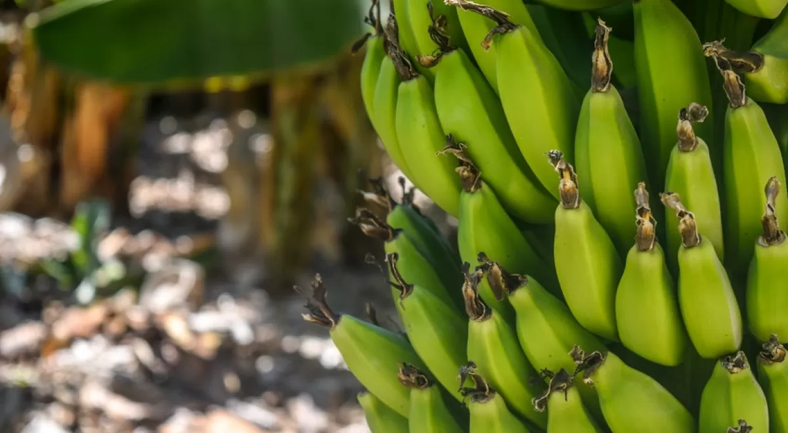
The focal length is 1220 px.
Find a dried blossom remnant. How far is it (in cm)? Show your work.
Location: (601, 59)
Edges: (600, 92), (601, 19)
Apparent size = √((601 − 600)² + (92 − 19)²) = 73 px
True size ≈ 3.9 cm
Depth = focal length × true size ÷ apparent size = 1220 × 3.9 ÷ 73 = 65.2 cm
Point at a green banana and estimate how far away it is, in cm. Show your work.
Location: (608, 149)
Edges: (596, 24), (620, 253)
Apparent size = √((620 − 596)² + (253 − 24)²) = 230 px
True size ≈ 12.5 cm
Depth = focal length × true size ÷ apparent size = 1220 × 12.5 ÷ 230 = 66.3 cm
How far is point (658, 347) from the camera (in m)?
0.664
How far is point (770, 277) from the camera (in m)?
0.642
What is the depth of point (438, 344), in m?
0.740
